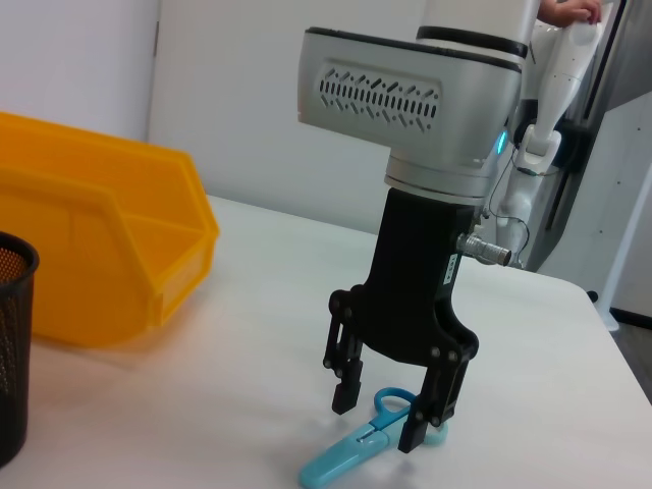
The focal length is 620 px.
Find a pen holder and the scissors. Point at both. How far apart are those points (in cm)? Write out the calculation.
Pen holder: at (18, 259), depth: about 32.6 cm
Scissors: at (374, 437), depth: about 38.3 cm
Gap across the image: about 22.0 cm
Depth gap = 38.3 - 32.6 = 5.7 cm
Distance = sqrt(gap across the image^2 + depth gap^2) = sqrt(22.0^2 + 5.7^2) = 22.7 cm
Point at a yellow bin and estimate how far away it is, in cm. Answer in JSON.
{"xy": [114, 213], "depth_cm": 37.9}
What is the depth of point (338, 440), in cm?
38.7
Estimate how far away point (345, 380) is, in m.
0.383
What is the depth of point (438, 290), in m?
0.317
